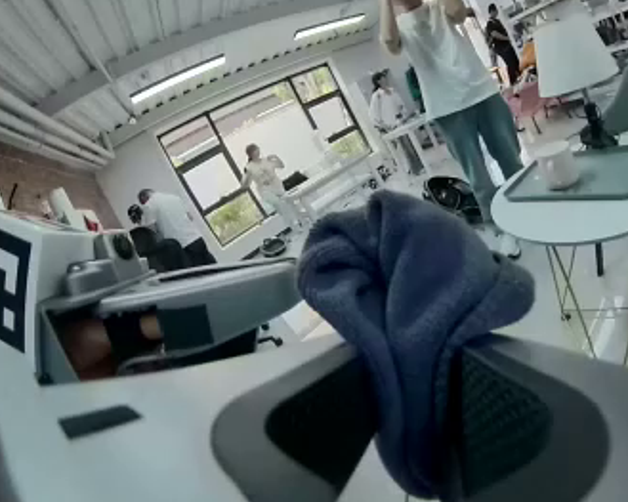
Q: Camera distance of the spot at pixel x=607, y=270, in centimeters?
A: 79.3 centimeters
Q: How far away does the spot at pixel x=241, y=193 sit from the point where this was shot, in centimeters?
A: 491.5 centimeters
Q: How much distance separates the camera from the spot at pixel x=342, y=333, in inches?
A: 3.8 inches
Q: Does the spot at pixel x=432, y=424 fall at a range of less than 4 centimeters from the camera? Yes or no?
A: no
